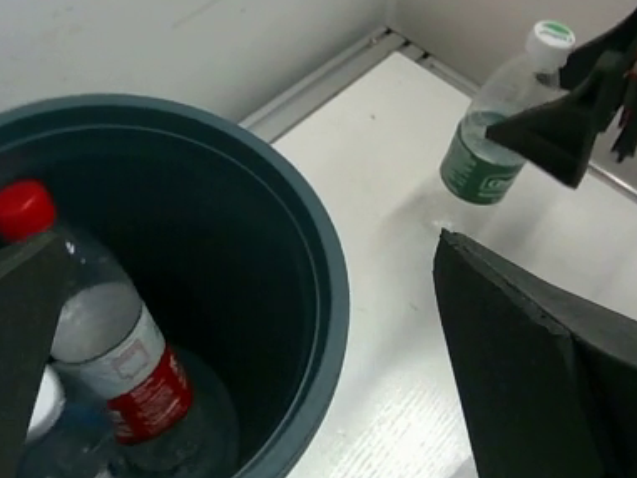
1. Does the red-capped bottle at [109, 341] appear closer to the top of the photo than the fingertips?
No.
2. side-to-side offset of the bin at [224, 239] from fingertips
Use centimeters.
I'd say 2.2 centimeters left.
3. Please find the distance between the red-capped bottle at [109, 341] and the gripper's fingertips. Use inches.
That's about 8.1 inches.
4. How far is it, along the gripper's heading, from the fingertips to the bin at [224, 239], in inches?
5.6 inches ahead.
